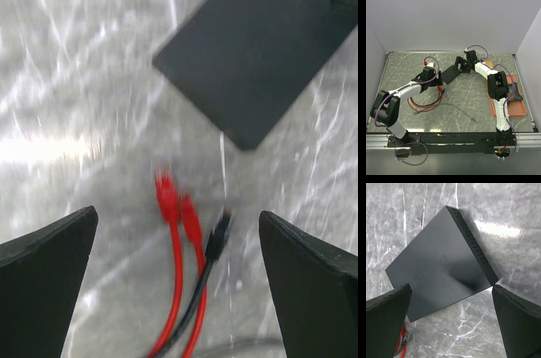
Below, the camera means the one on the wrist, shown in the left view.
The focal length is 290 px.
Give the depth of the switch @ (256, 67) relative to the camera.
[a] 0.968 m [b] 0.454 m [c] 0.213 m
c
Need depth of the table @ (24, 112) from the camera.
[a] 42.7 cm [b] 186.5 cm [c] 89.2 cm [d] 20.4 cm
d
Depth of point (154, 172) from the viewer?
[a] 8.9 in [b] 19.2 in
a
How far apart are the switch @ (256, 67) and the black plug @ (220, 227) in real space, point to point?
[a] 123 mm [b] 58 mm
a
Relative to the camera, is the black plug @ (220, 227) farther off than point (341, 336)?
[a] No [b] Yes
b
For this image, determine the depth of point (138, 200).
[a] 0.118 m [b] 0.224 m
b
